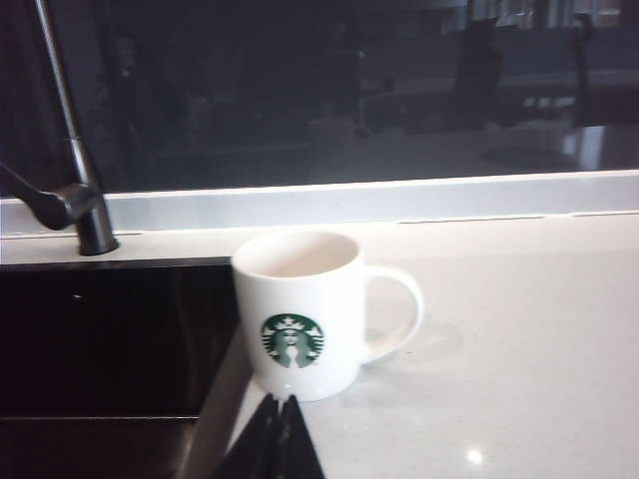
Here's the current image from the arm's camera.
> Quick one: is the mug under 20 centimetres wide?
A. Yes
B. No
A
